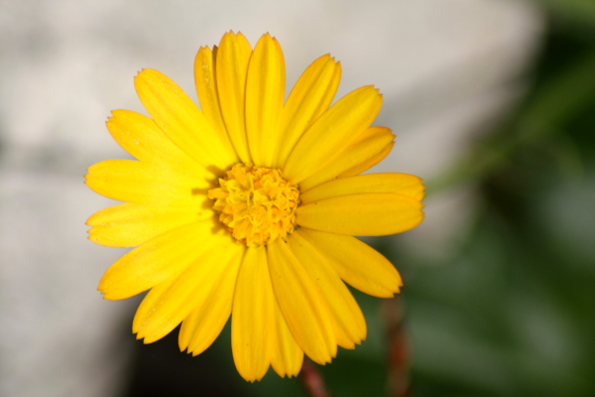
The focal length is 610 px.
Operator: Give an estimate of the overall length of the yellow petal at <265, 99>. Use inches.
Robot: 0.6 inches
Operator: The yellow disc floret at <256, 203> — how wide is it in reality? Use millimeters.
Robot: 11 millimeters
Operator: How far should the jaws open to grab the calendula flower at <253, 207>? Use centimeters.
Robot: 4.0 centimeters
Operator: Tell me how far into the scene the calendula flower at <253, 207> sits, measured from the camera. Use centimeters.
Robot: 7.7 centimeters
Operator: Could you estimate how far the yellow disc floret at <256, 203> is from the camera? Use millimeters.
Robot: 77 millimeters
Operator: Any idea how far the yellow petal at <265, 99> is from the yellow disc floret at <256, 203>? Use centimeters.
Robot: 1.4 centimeters
